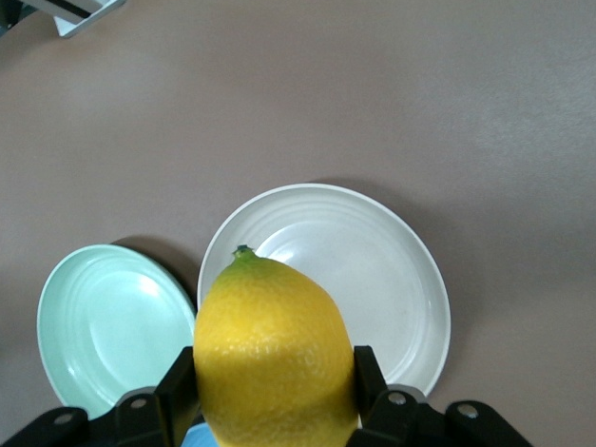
Can you tell how far the surface at (508, 135) is from the camera? [cm] Tell me briefly. Somewhere near 24.9 centimeters.
Which object, the surface at (223, 27) or the lemon at (274, 351), has more distance to the camera? Tell me briefly. The surface at (223, 27), by depth.
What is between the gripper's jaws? A lemon
Given 9.5 centimeters, is the surface at (570, 145) nearer the camera than that? (yes/no) no
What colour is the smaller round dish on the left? Mint green
Which one is closer to the lens, the pale plate at (377, 272) or the mint green plate at (105, 323), in this image? Tell me briefly. It looks like the pale plate is nearer.
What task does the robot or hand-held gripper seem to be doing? It seems to be moving a lemon, perhaps to put it on a plate.
